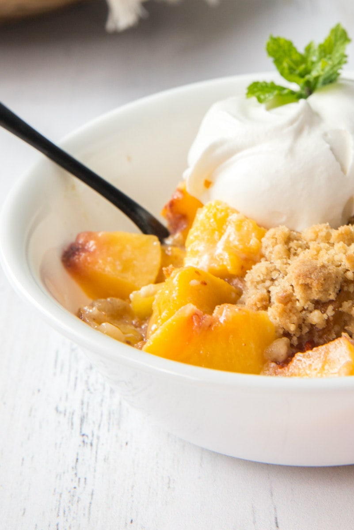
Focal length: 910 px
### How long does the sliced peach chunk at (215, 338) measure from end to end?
It measures roughly 0.036 m.

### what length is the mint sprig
That's around 0.042 m.

